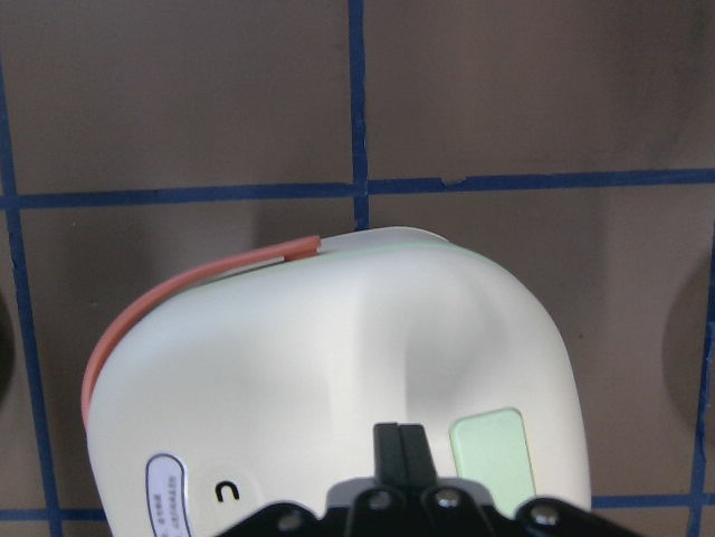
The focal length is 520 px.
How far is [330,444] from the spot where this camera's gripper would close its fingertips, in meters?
0.03

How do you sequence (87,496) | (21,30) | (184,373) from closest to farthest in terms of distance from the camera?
(184,373) → (21,30) → (87,496)

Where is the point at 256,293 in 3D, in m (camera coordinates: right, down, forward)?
(-0.039, 0.010, 0.188)

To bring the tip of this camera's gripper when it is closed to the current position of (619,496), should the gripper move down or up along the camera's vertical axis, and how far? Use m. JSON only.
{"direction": "down", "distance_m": 0.113}

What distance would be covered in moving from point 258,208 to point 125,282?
4.29 inches

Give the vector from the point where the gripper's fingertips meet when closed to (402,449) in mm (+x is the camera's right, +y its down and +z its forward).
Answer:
(0, -10, -19)

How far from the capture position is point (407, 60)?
0.34m

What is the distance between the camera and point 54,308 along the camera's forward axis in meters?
0.37

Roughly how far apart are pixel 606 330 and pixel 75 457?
1.317ft

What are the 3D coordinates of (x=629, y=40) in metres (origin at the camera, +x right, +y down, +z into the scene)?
(0.171, -0.145, 0.332)

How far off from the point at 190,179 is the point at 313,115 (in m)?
0.09

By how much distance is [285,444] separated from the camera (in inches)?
7.09

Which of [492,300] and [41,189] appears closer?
[492,300]

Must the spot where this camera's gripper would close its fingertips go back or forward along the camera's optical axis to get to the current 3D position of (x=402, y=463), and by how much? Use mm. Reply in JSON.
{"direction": "back", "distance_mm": 28}

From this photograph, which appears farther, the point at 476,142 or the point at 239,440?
the point at 476,142

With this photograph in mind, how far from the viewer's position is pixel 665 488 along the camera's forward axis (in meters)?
0.38

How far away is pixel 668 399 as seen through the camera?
37.1 centimetres

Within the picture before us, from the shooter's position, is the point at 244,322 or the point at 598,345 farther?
the point at 598,345

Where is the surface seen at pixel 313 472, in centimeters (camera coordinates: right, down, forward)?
(-1.8, 7.3, 18.1)

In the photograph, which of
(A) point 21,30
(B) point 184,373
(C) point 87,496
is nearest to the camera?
(B) point 184,373

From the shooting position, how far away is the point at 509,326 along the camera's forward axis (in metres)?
0.18

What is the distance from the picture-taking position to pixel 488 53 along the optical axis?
1.098 feet

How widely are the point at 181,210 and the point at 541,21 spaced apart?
0.27 meters

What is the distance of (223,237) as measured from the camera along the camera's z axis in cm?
35.7

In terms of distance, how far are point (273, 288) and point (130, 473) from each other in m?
0.08

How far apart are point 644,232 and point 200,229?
0.30 metres

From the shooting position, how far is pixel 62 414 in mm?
382
